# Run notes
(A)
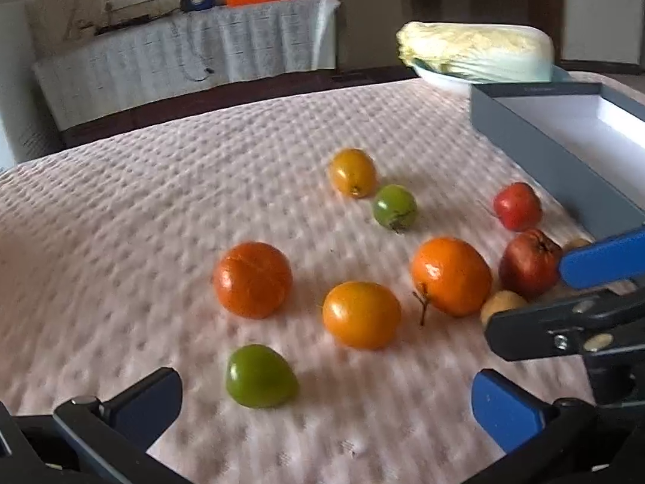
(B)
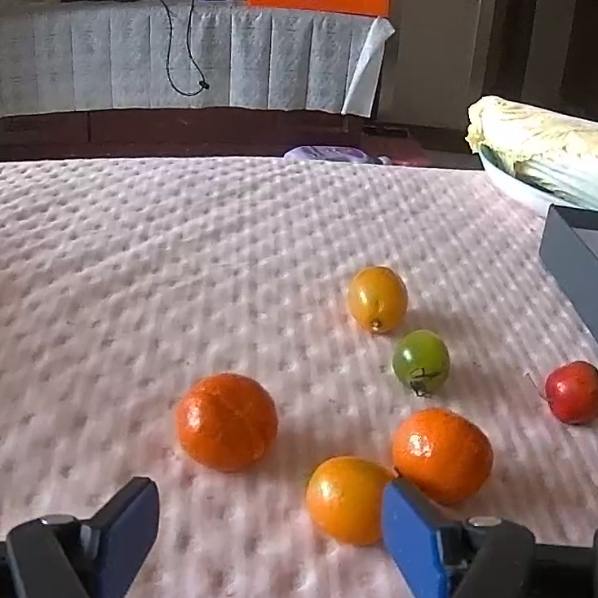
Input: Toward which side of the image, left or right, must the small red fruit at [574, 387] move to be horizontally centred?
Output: Left.
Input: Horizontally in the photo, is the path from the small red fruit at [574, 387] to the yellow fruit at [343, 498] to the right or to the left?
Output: Left.
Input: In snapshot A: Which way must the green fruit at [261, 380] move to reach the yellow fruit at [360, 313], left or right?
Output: Right.
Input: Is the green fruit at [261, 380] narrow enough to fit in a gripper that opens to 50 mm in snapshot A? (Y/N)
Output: Y.
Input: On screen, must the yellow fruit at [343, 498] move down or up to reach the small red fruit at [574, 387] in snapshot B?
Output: Up.
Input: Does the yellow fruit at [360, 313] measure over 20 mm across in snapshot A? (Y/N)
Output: Y.
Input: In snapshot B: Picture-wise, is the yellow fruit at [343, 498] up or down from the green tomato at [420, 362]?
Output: Down.
